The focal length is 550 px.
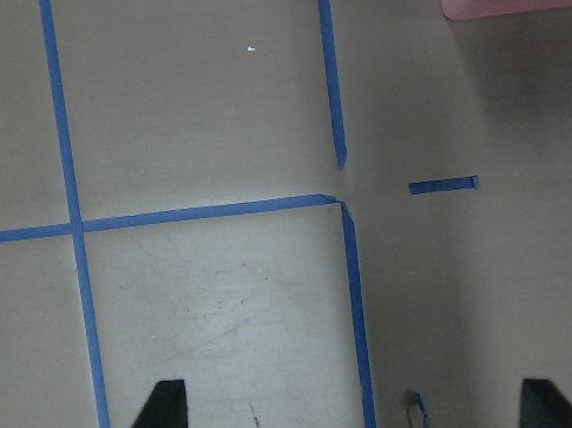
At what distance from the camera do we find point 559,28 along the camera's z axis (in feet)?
1.472

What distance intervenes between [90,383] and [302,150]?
28.6 centimetres

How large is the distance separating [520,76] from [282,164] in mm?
219

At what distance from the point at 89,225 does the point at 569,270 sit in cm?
42.5

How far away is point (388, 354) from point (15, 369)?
1.109ft

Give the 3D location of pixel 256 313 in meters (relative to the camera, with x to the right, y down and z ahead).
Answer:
(-0.026, 0.088, 0.494)

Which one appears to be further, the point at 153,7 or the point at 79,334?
the point at 79,334

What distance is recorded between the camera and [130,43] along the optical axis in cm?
47.7

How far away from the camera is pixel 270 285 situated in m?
0.491

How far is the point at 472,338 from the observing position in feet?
1.582

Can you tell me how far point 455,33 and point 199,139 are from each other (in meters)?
0.239

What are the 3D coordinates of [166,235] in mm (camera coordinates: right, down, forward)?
(-105, 19, 493)

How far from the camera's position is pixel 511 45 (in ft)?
1.487

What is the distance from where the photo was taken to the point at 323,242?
483 millimetres

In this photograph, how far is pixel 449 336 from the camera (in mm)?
484

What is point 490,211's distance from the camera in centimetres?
46.9

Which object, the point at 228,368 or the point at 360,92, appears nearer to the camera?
the point at 360,92

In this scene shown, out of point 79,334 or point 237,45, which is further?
point 79,334

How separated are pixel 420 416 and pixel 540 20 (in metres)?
0.363

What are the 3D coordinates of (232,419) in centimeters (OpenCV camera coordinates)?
(-4.8, 18.6, 50.6)

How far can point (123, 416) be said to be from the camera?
1.684ft
